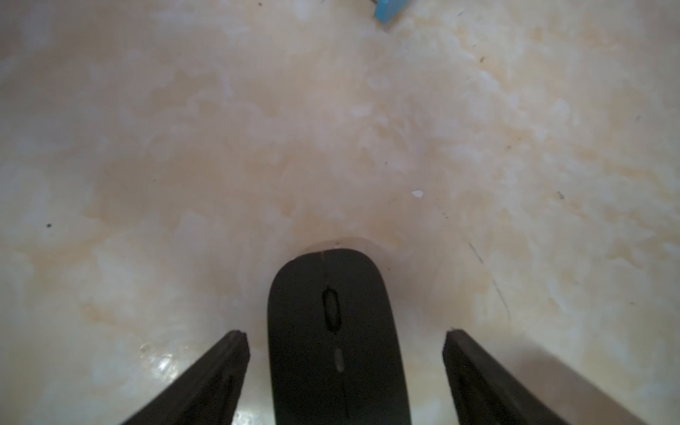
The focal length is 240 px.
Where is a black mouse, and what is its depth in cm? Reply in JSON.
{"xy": [338, 381], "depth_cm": 9.9}
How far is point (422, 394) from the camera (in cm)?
12.5
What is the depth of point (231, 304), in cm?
11.7
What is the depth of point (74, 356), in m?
0.10
